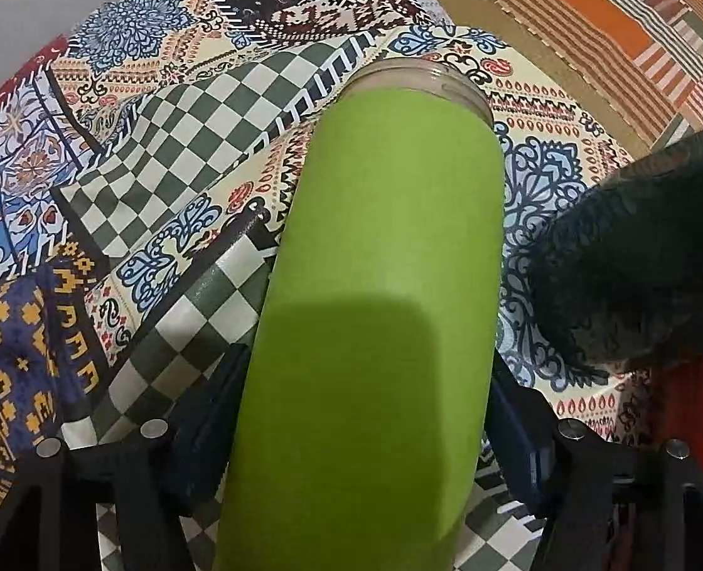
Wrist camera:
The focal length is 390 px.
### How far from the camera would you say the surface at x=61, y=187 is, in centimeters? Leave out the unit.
18

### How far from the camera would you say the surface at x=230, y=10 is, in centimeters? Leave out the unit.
28

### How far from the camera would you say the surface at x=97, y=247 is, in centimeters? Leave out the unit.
17

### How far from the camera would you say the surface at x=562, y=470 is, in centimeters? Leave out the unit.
6

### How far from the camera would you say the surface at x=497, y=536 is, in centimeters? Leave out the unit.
12

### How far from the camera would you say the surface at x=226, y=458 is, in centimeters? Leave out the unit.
8

